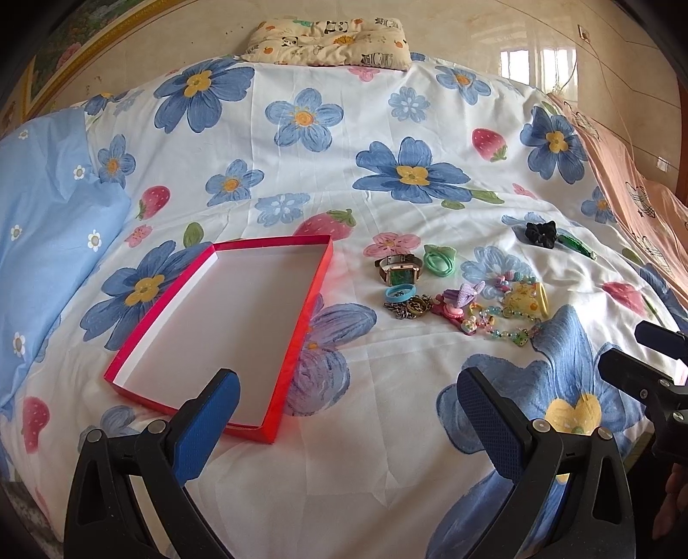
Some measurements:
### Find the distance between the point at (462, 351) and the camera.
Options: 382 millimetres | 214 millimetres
214 millimetres

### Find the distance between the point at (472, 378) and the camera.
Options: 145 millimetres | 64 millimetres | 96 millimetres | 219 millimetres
96 millimetres

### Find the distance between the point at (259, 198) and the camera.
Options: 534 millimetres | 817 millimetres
534 millimetres

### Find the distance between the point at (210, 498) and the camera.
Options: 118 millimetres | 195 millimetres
118 millimetres

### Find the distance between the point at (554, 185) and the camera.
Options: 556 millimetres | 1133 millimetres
556 millimetres

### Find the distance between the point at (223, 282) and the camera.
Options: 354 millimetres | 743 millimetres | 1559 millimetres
354 millimetres

